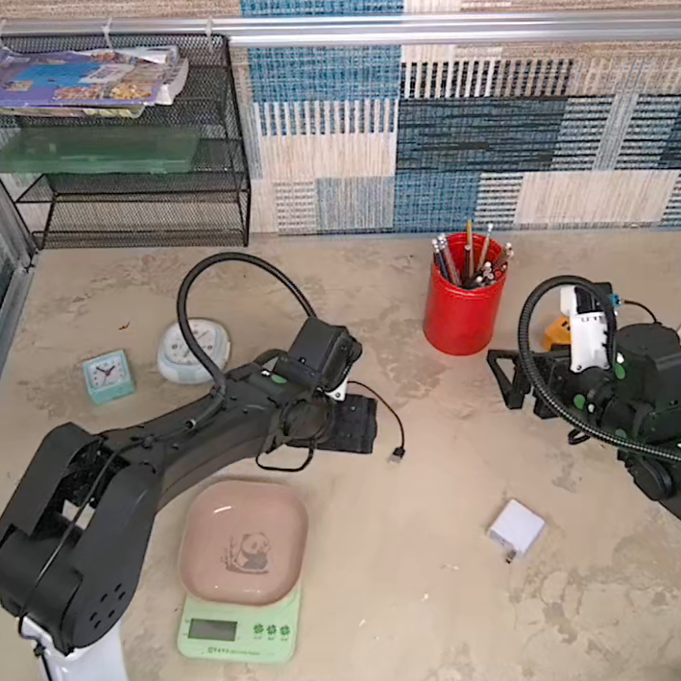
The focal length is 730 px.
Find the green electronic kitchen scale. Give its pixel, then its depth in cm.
(273, 628), 81.8 cm
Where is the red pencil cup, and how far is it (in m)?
(459, 327), 1.037 m
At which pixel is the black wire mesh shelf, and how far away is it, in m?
(177, 168), 0.962 m
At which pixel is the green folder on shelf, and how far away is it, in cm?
(29, 149), 101.3 cm
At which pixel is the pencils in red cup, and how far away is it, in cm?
(469, 267), 103.6 cm
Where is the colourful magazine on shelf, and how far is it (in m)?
(75, 78), 0.843 m
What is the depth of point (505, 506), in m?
0.913
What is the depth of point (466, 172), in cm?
118.2
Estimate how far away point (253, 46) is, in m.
1.002
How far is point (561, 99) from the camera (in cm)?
108.1
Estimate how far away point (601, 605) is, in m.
0.860
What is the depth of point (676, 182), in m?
1.203
